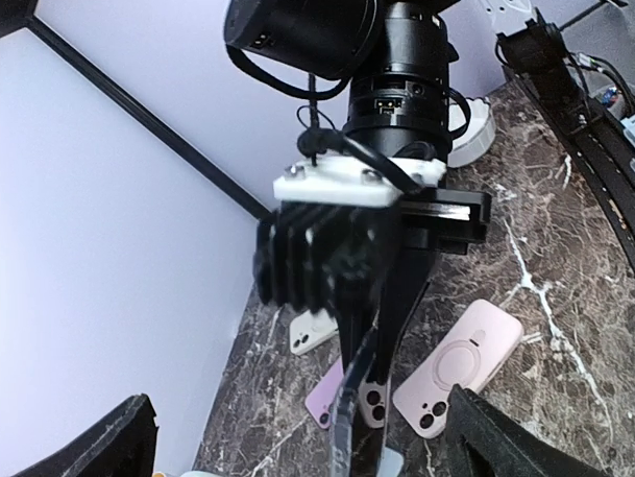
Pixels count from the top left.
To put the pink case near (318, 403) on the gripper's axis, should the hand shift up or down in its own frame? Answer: down
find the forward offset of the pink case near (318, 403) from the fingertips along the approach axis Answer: 24.3 cm
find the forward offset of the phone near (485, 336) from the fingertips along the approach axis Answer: 18.3 cm
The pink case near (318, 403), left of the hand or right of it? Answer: right
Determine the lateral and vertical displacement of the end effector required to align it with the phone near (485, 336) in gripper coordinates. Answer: 19.2 cm to the right, 14.2 cm down
